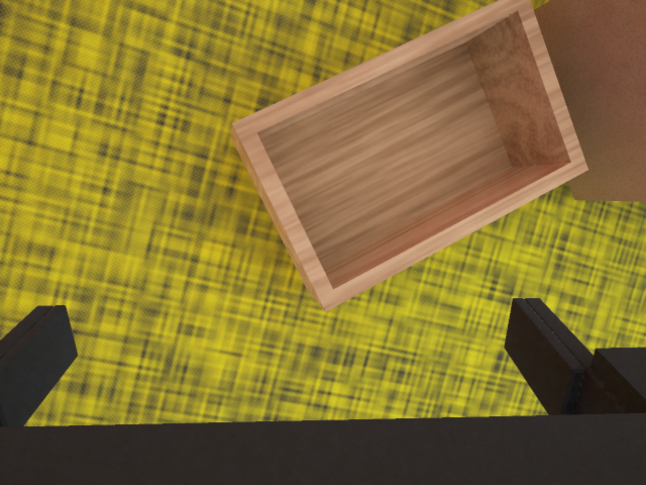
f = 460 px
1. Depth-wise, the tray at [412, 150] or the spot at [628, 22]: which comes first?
spot at [628, 22]
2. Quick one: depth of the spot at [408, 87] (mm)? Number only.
249
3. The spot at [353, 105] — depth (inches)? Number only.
9.6
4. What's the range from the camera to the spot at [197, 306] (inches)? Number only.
9.5
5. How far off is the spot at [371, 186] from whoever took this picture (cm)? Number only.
25.1
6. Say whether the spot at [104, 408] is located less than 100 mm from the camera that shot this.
no
